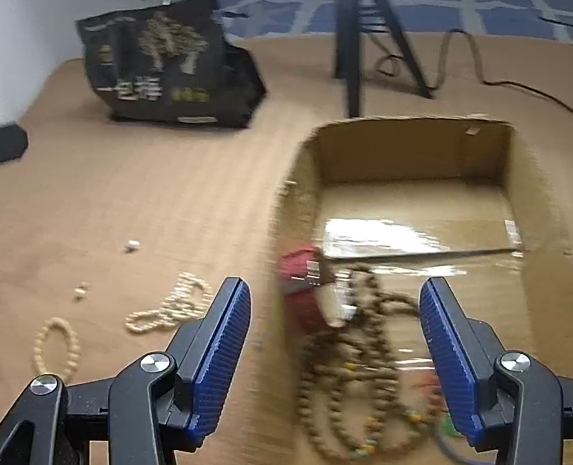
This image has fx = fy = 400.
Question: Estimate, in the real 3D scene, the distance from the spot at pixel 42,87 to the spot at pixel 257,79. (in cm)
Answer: Around 49.9 centimeters.

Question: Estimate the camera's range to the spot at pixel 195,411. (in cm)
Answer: The spot at pixel 195,411 sits about 7.4 centimeters away.

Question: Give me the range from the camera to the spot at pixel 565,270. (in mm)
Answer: Somewhere near 192 millimeters.

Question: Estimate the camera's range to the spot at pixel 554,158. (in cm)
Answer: 30.7 centimeters, roughly.

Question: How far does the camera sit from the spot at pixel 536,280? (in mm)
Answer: The depth is 226 millimeters.

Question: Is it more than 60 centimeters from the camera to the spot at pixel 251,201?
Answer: no

